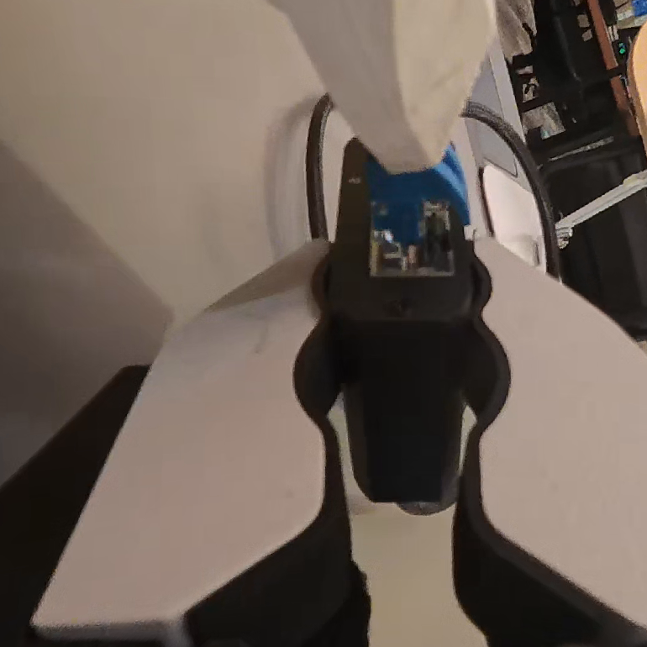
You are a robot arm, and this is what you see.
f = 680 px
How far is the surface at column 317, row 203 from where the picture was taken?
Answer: 24 centimeters.
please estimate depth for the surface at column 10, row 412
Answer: 14 centimeters.
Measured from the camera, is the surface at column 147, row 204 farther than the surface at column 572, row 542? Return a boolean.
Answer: True
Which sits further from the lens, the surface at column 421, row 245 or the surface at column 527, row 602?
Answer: The surface at column 421, row 245.
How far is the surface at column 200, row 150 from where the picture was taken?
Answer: 21 centimeters.
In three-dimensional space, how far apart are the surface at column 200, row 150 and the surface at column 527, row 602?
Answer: 17 centimeters.
